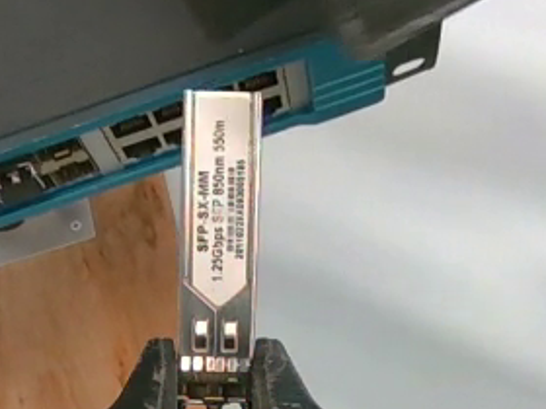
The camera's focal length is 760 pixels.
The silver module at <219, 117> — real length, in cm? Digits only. 5.4
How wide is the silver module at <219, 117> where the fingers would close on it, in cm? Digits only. 1.2
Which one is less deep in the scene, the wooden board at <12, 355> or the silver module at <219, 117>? silver module
